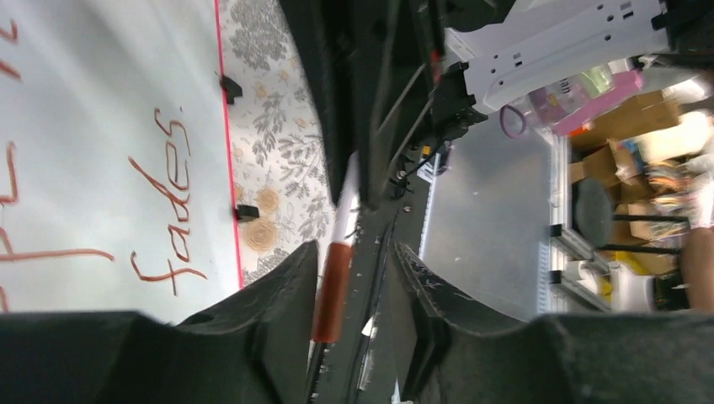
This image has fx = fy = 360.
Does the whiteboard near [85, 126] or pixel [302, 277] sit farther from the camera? The whiteboard near [85, 126]
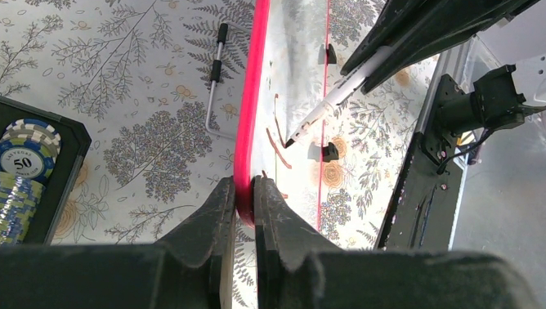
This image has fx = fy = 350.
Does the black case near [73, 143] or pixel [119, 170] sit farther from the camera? Pixel [119, 170]
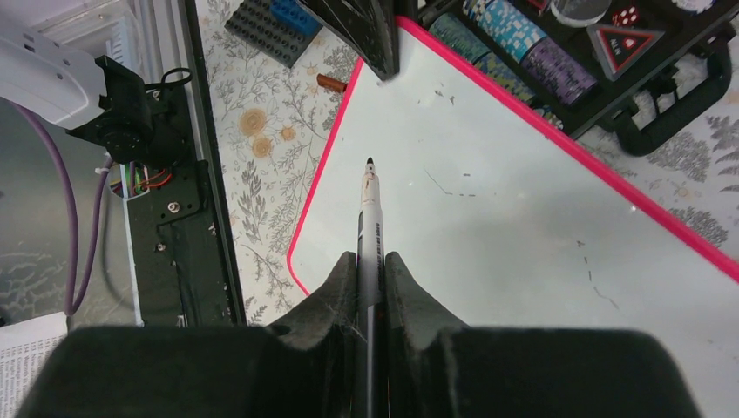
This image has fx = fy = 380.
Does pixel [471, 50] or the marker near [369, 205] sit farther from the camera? Pixel [471, 50]
